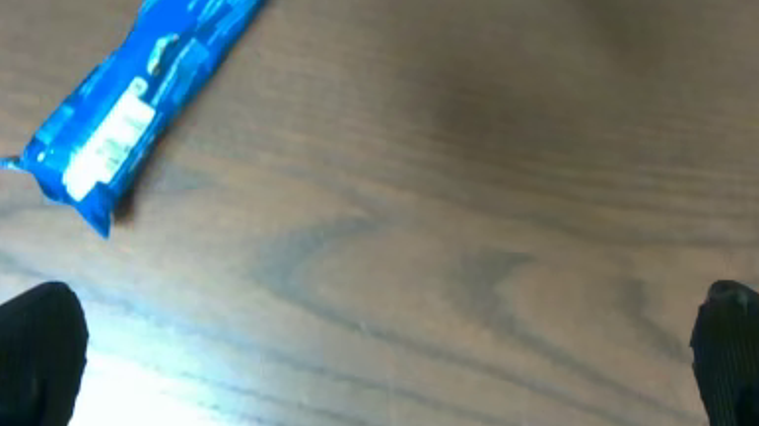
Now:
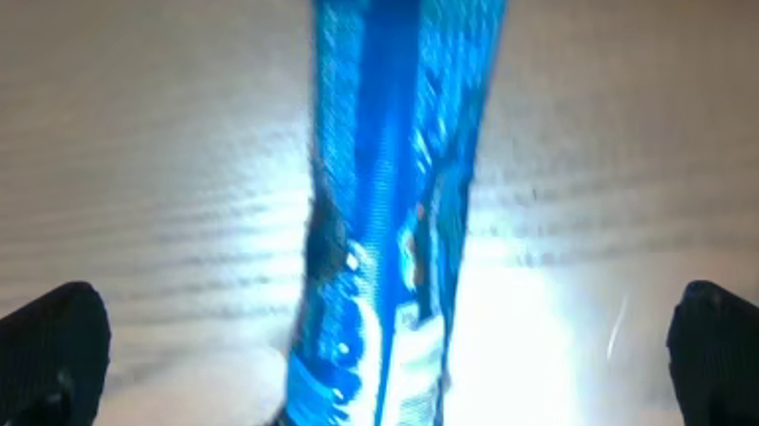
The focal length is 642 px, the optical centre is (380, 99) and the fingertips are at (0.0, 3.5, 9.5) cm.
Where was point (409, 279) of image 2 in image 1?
[150, 66]
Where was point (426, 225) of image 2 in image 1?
[174, 53]
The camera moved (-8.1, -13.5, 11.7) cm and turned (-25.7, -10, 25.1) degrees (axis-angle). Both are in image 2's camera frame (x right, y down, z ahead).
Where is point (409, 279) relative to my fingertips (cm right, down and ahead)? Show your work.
In image 1: (150, 66)
Lens distortion: small
Without the rotation = (150, 66) rotated by (25.7, 10, -25.1) degrees = (196, -144)
Disparity in y = -144 - 279 = -423 px
Pixels from centre = -144 - 99 = -243 px
Depth = (focal length * move down - pixels from centre * move ahead) / disparity = (642 * (-13.5) - (-243) * 11.7) / (-423) = (-8667 - (-2843.1)) / (-423) = -5823.9 / (-423) = 13.8 cm
Right of the camera = (x - centre x) * depth / focal length = (409 - 380) * 13.8 / 642 = 0.6 cm
Down from the camera = (y - centre y) * depth / focal length = (279 - 99) * 13.8 / 642 = 3.9 cm
Offset = (right, down, depth) - fingertips = (0.6, 3.9, 13.8) - (0.0, 3.5, 9.5) = (0.6, 0.4, 4.3) cm
Between the fingers? no
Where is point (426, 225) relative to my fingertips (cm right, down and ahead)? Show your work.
In image 1: (174, 53)
Lens distortion: small
Without the rotation = (174, 53) rotated by (25.7, 10, -25.1) degrees = (209, -169)
Disparity in y = -169 - 225 = -394 px
Pixels from centre = -169 - 99 = -268 px
Depth = (focal length * move down - pixels from centre * move ahead) / disparity = (642 * (-13.5) - (-268) * 11.7) / (-394) = (-8667 - (-3135.6)) / (-394) = -5531.4 / (-394) = 14.0 cm
Right of the camera = (x - centre x) * depth / focal length = (426 - 380) * 14.0 / 642 = 1.0 cm
Down from the camera = (y - centre y) * depth / focal length = (225 - 99) * 14.0 / 642 = 2.7 cm
Offset = (right, down, depth) - fingertips = (1.0, 2.7, 14.0) - (0.0, 3.5, 9.5) = (1.0, -0.8, 4.5) cm
Between the fingers? no
